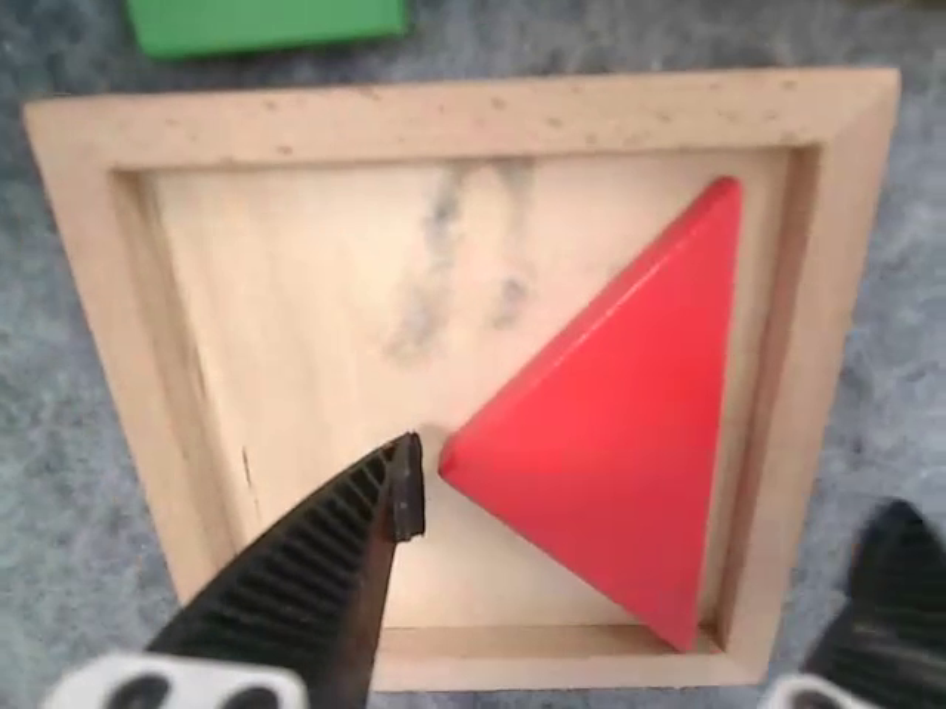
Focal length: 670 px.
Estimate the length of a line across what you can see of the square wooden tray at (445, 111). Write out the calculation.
True size ≈ 13.6 cm
Edges: (114, 402), (839, 373)
Apparent size = √((839 − 114)² + (402 − 373)²) = 726 px
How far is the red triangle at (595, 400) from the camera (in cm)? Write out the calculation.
True size ≈ 4.2 cm
Edges: (500, 389), (720, 415)
Apparent size = √((720 − 500)² + (415 − 389)²) = 222 px
Distance from the camera = focal length × true size / apparent size = 670 × 4.2 / 222 = 12.7 cm
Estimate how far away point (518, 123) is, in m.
0.110
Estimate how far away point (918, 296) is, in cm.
12.3
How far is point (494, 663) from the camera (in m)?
0.150
